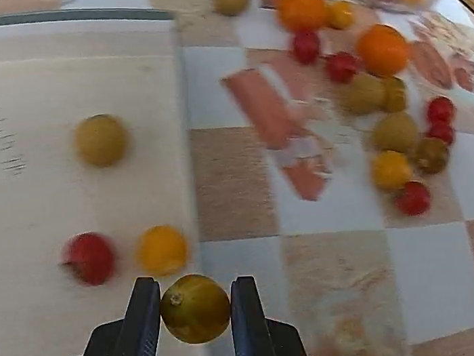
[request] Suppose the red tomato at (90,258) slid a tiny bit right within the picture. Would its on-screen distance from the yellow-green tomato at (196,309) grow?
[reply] No
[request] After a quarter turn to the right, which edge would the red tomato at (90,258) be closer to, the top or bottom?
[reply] Top
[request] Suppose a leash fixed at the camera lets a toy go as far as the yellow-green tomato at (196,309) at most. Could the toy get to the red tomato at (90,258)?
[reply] No
